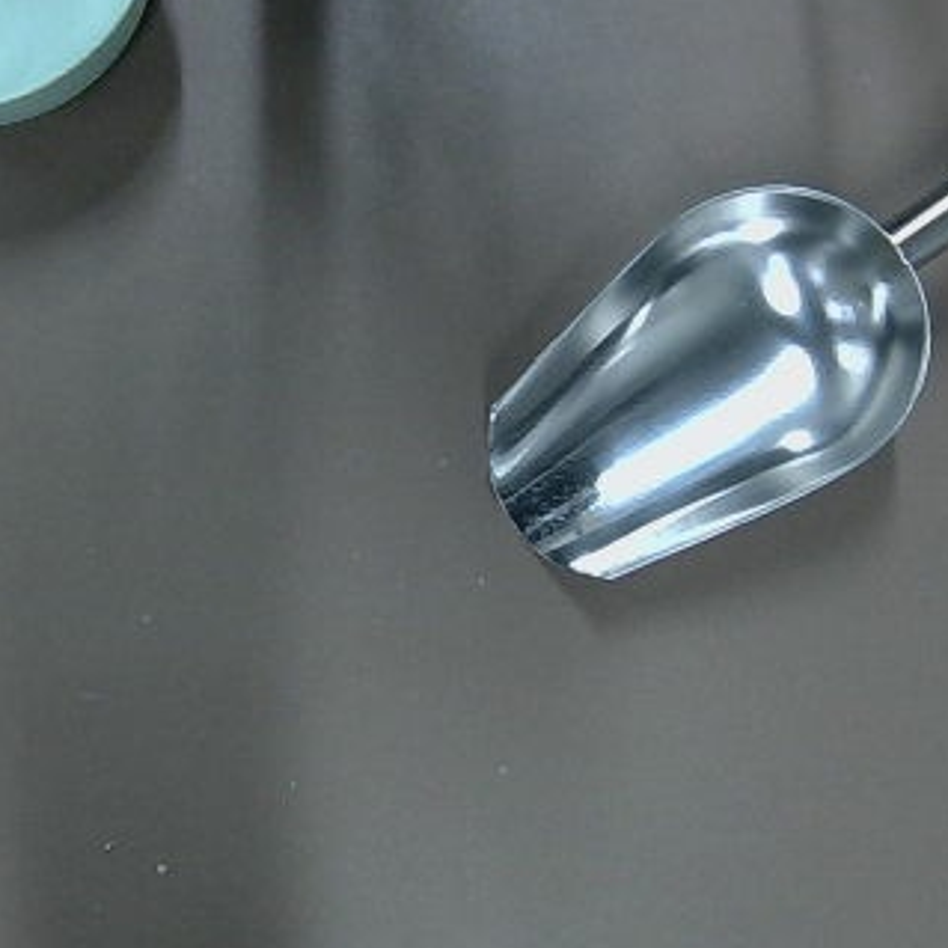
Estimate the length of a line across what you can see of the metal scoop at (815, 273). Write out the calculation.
Real size: about 8.6 cm
Edges: (773, 189), (894, 431)
Size in pixels = sqrt((894 - 773)^2 + (431 - 189)^2) = 271 px
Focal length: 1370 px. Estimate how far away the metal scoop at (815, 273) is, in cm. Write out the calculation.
Distance from the camera = focal length * real size / size in pixels = 1370 * 8.6 / 271 = 43.5 cm
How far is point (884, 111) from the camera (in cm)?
48.7
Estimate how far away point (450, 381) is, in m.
0.477
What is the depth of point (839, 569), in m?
0.464
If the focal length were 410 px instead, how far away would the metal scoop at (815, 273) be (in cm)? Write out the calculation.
Distance from the camera = focal length * real size / size in pixels = 410 * 8.6 / 271 = 13.0 cm
